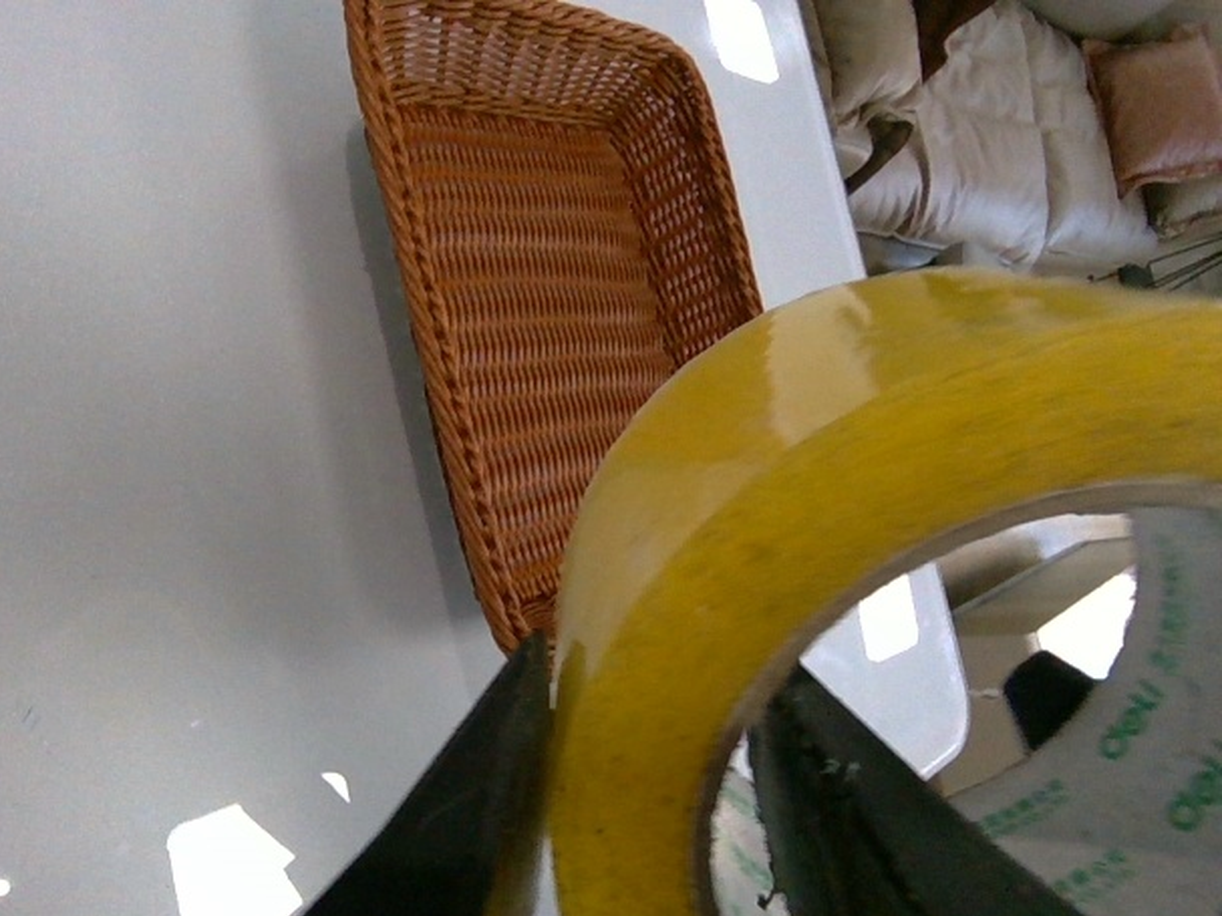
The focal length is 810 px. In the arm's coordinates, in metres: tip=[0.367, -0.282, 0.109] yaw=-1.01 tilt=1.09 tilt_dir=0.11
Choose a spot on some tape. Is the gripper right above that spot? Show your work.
Tape: at (780, 602)
Where the gripper would land: (97, 761)
Gap right in the image ≈ -0.014 m (measured parallel to the ground, though from here the point appears right of the landing spot)
Gap up in the image ≈ 0.000 m
Image right, in the arm's axes = (cos(yaw), sin(yaw)) = (cos(-1.01), sin(-1.01)) = (0.532, -0.847)
Image up, in the arm's axes = (-sin(yaw), cos(yaw)) = (0.847, 0.532)
Move = gap right · image right + gap up · image up = -0.014 · (0.532, -0.847) + 0.000 · (0.847, 0.532) = (-0.007, 0.012) m
Target = tip + move = (0.367, -0.282) + (-0.007, 0.012) = (0.360, -0.270) m
Length of the move = √((-0.007)² + 0.012²) = 0.014 m
Lined up (within 0.02 m)? 0.014 < 0.02, so yes
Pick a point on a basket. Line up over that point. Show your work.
Basket: at (560, 280)
Where the gripper would land: (97, 761)
Gap right in the image ≈ 0.169 m
Gap up in the image ≈ 0.275 m
Image right, in the arm's axes = (cos(yaw), sin(yaw)) = (cos(-1.01), sin(-1.01)) = (0.532, -0.847)
Image up, in the arm's axes = (-sin(yaw), cos(yaw)) = (0.847, 0.532)
Move = gap right · image right + gap up · image up = 0.169 · (0.532, -0.847) + 0.275 · (0.847, 0.532) = (0.323, 0.003) m
Target = tip + move = (0.367, -0.282) + (0.323, 0.003) = (0.690, -0.279) m
Length of the move = √(0.323² + 0.003²) = 0.323 m
Lined up before the move (within 0.02 m)? 0.323 ≥ 0.02, so no
